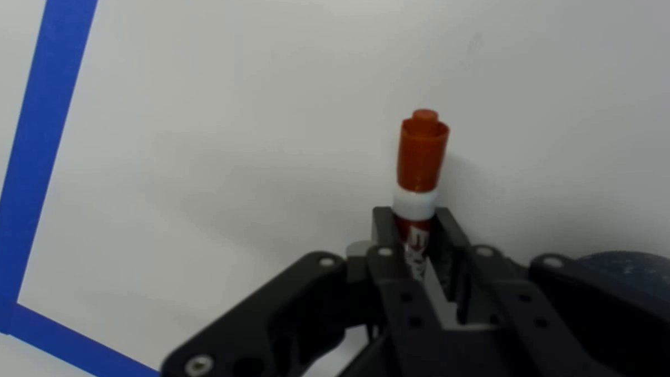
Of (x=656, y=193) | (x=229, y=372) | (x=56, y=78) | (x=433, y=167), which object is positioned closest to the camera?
(x=229, y=372)

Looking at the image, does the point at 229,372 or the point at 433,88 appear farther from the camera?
the point at 433,88

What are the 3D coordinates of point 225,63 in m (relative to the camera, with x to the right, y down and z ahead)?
(-0.050, -0.057, 0.186)

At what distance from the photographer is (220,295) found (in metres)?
0.219

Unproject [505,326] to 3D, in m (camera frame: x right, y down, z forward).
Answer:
(0.038, 0.031, 0.090)

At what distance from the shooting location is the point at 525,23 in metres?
0.165

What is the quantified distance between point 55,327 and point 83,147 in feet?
0.375

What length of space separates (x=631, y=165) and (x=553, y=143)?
34 millimetres

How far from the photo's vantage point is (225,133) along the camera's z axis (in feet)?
0.640

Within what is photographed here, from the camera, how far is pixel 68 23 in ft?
0.627

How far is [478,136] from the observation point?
0.179 m

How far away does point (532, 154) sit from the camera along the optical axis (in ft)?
0.585

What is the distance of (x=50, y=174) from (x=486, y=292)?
22.0 centimetres

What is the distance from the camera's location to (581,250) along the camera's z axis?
0.187m

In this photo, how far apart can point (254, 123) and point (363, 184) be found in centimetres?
5.9

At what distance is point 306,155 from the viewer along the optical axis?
0.630ft

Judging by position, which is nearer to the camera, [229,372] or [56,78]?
[229,372]

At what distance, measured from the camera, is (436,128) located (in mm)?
147

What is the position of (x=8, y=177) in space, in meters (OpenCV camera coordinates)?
(-0.174, -0.006, 0.218)

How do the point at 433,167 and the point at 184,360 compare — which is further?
the point at 433,167

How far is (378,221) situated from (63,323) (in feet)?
0.673

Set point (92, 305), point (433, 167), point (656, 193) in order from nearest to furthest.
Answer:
1. point (433, 167)
2. point (656, 193)
3. point (92, 305)

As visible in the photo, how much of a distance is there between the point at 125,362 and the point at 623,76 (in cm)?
29.2
